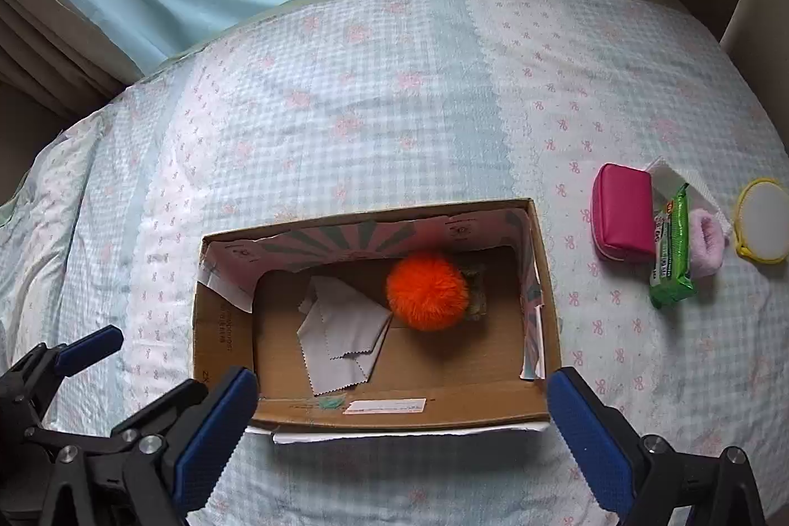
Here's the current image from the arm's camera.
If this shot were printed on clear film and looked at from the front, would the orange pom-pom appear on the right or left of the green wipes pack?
left
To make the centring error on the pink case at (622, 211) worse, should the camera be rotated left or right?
left
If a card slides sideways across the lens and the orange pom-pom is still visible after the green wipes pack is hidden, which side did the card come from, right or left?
right
